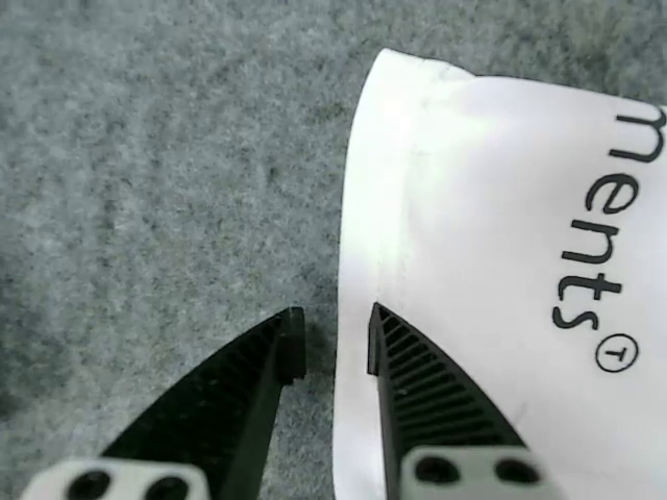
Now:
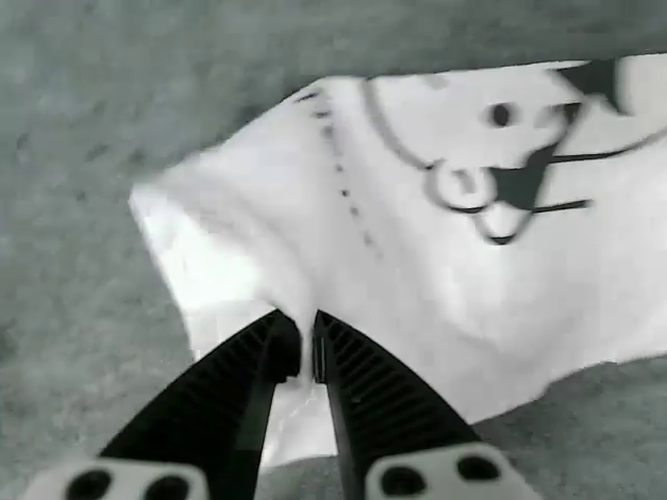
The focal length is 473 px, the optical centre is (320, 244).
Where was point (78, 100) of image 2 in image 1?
[292, 22]
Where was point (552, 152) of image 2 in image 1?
out of view
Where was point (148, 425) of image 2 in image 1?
on the gripper
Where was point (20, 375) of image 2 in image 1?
[40, 406]
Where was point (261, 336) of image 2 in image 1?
on the gripper
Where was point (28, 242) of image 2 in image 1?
[143, 199]
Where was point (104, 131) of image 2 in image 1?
[312, 71]
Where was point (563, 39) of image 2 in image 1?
out of view
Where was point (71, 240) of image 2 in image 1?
[207, 211]
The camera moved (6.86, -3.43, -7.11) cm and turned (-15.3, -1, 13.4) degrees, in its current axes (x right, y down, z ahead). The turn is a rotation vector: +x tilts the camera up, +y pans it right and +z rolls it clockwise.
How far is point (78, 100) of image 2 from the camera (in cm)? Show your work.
Same point in image 1: (292, 22)
Lens distortion: small
Corrected for the turn = (292, 22) rotated by (15.3, 1, -13.4) degrees = (219, -142)
Disparity in y = -142 - 100 = -242 px
Pixels from centre = -142 - 244 = -386 px
Depth = (focal length * move down - pixels from centre * move ahead) / disparity = (473 * (-3.43) - (-386) * (-7.11)) / (-242) = (-1622.39 - 2744.46) / (-242) = -4366.85 / (-242) = 18.0 cm
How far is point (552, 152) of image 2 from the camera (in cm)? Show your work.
Same point in image 1: out of view, so can't triangulate
Depth by eye ~ 17.5 cm
